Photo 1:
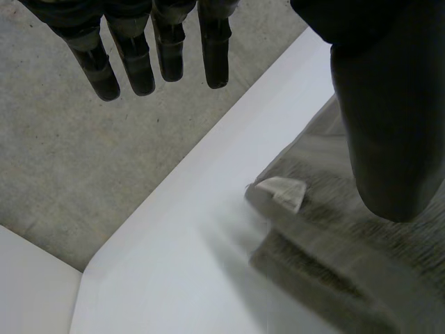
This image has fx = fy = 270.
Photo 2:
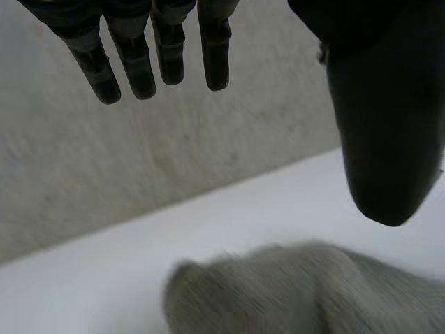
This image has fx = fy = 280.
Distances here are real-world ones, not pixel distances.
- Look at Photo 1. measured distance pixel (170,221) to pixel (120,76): 318 millimetres
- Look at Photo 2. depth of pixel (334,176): 637 millimetres
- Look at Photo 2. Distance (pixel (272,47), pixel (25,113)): 595 millimetres
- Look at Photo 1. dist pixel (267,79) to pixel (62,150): 458 millimetres
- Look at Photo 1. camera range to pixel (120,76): 553 millimetres
